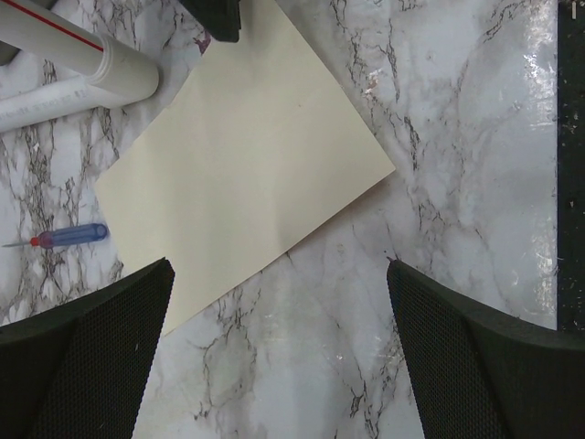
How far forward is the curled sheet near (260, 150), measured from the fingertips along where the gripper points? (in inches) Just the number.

4.2

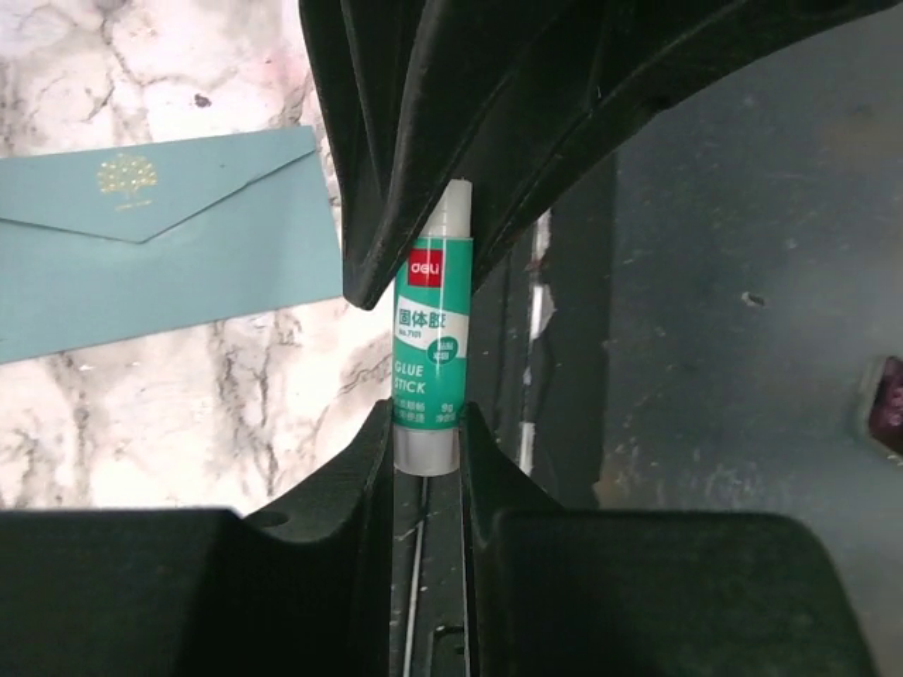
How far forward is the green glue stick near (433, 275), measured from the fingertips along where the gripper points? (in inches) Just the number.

0.6

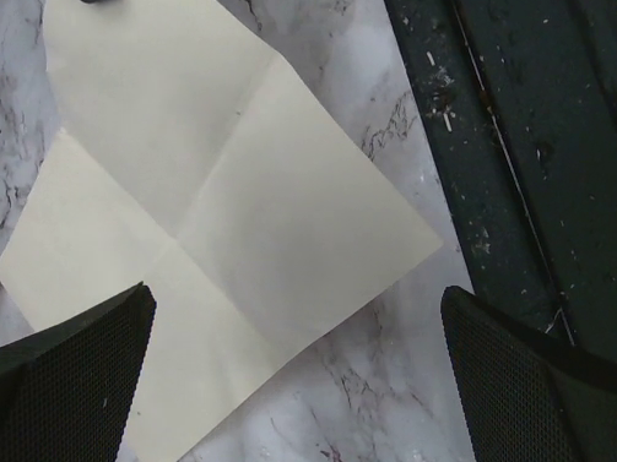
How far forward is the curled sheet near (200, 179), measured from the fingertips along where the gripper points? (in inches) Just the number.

1.6

